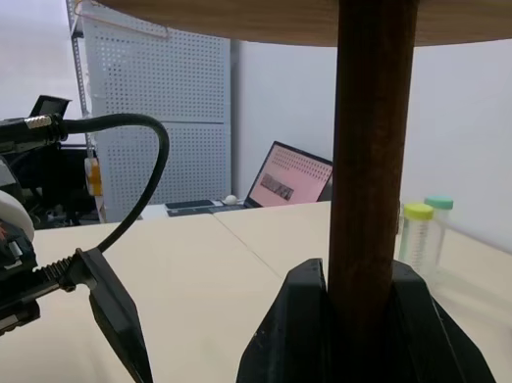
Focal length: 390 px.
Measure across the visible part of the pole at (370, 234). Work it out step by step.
Physical size ≈ 1.2 cm
Endpoints: (331, 233), (394, 235)
Size in the image = √((394 - 331)² + (235 - 233)²) = 63 px
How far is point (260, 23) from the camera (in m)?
0.090
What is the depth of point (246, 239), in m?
0.602
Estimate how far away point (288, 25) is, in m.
0.093
